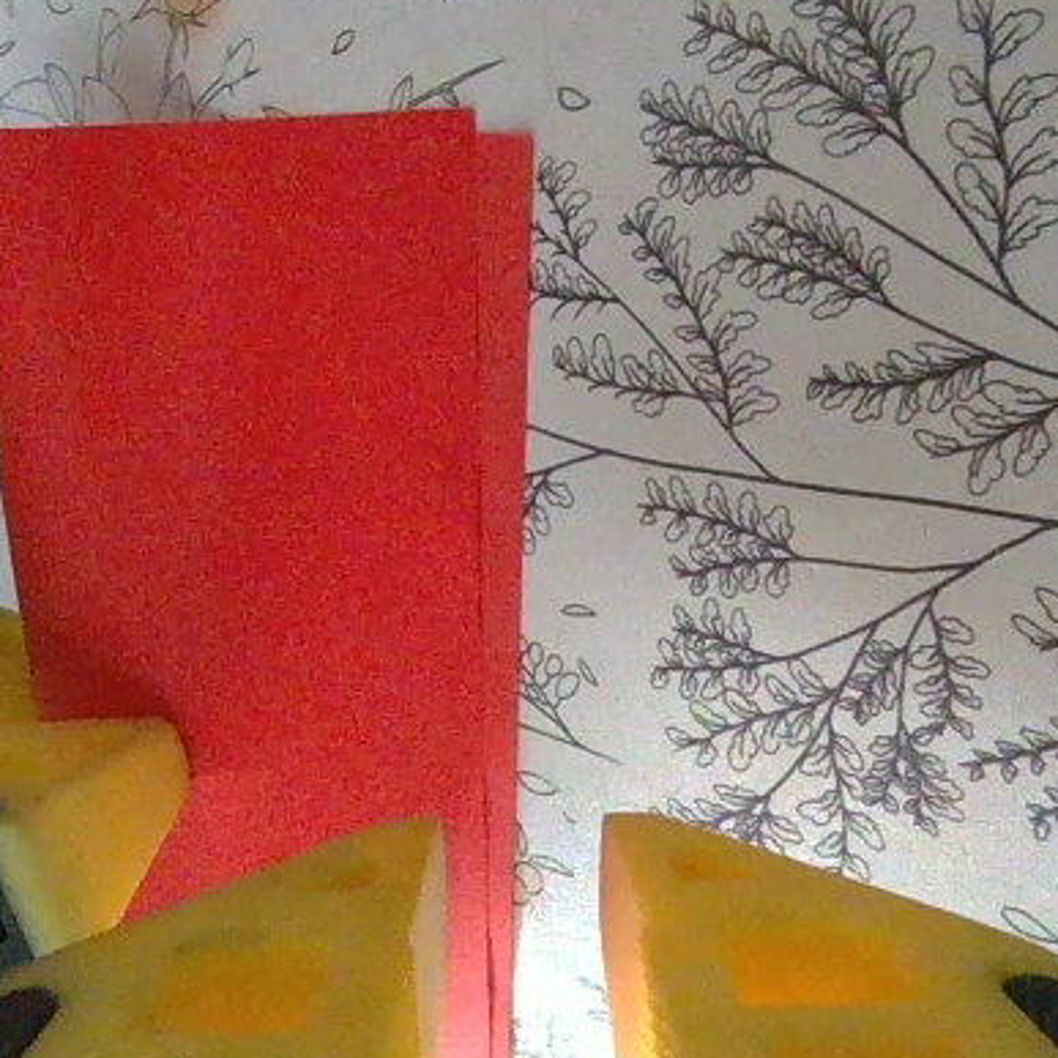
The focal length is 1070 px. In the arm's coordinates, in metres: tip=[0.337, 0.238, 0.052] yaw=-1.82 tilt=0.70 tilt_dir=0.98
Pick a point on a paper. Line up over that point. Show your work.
Paper: pixel (244, 436)
Where the gripper would land: (730, 710)
Error right in the picture: about -0.072 m
Error up in the picture: about 0.026 m
Picture right, in the arm's axes = (cos(yaw), sin(yaw)) = (cos(-1.82), sin(-1.82)) = (-0.247, -0.969)
Picture up, in the arm's axes = (-sin(yaw), cos(yaw)) = (0.969, -0.247)
Move = error right * picture right + error up * picture up = -0.072 * (-0.247, -0.969) + 0.026 * (0.969, -0.247) = (0.043, 0.063) m
Target = tip + move = (0.337, 0.238) + (0.043, 0.063) = (0.380, 0.301) m
Length of the move = sqrt(0.043^2 + 0.063^2) = 0.076 m
Already lined up (within 0.02 m)? 0.076 >= 0.02, so no
